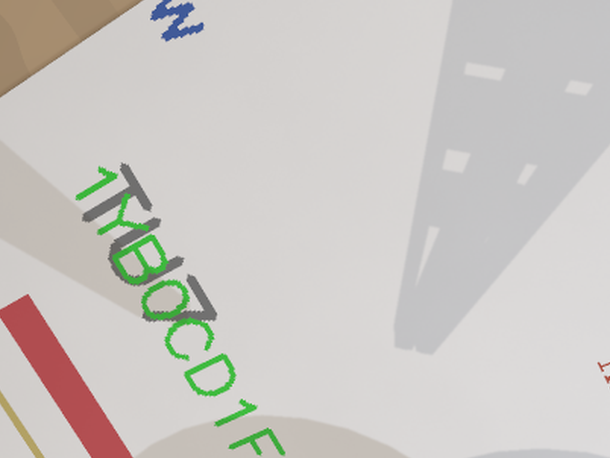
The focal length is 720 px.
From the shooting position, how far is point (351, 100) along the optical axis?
176 millimetres

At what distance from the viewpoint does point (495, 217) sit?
0.175 m

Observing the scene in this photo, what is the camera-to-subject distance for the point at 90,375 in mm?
210

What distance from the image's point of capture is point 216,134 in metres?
0.186

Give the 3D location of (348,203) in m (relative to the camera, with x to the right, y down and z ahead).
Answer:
(0.011, -0.006, 0.182)

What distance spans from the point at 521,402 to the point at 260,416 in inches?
2.80

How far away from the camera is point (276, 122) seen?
18.2 centimetres

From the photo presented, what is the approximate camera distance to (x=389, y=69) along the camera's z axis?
0.173m

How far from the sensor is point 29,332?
0.693ft

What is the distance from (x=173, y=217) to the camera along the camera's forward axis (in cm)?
19.3

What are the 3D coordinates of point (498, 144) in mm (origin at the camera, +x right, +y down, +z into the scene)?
(46, -20, 171)

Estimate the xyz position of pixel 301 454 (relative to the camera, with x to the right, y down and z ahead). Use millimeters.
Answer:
(-1, 63, 201)

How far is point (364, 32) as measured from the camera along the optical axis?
0.172 meters
